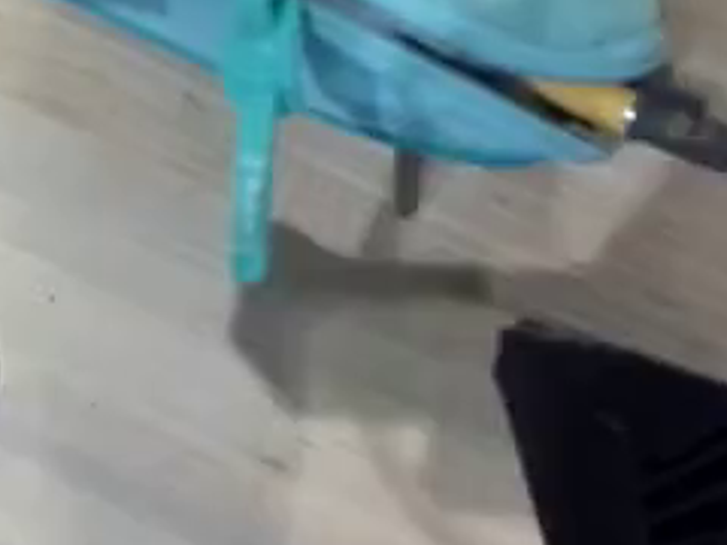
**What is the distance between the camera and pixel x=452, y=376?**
13.1 inches

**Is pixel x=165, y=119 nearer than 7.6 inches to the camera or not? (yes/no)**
No

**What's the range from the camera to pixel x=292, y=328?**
13.4 inches

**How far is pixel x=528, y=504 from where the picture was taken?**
13.1 inches

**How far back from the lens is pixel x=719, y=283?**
12.2 inches

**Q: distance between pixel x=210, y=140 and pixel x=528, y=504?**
5.7 inches

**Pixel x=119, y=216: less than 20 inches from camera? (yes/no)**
Yes

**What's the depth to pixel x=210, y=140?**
13.2 inches

